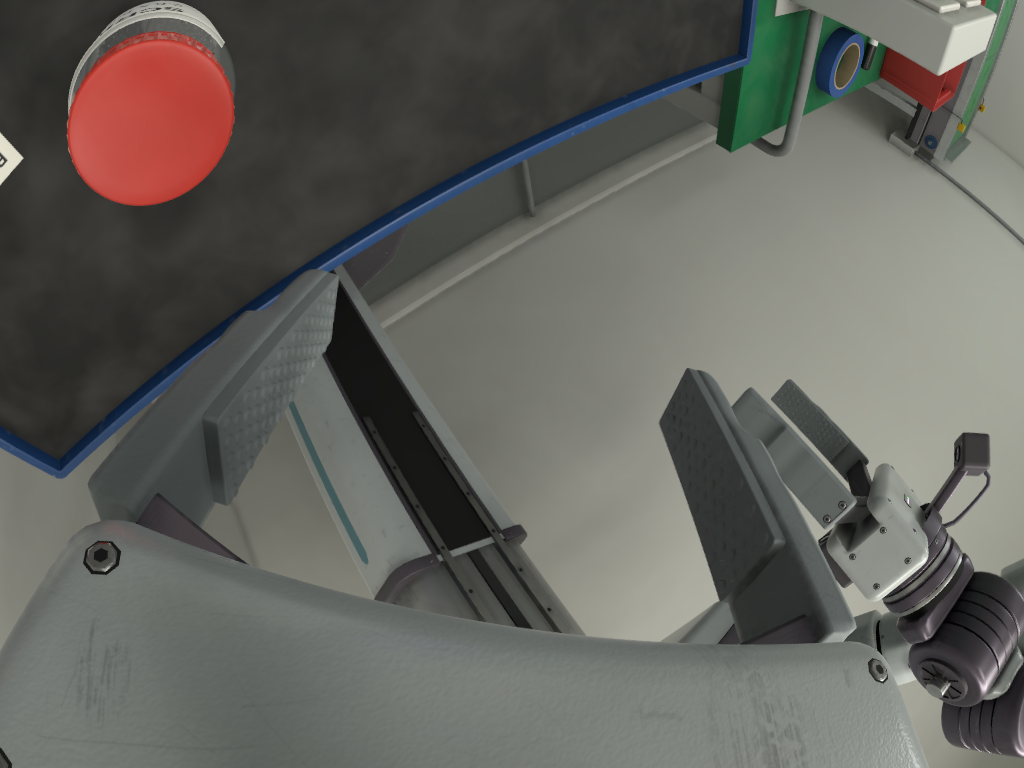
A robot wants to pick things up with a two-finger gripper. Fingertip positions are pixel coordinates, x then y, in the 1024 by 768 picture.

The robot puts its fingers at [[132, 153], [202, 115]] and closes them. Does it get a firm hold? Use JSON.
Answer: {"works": false, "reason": "too_narrow"}

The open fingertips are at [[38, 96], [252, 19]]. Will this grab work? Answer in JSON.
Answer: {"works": true}

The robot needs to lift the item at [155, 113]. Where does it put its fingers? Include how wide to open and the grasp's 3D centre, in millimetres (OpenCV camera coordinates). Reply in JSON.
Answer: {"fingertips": [[51, 111], [252, 95]], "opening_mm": 78, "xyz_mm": [-126, -100, 126]}

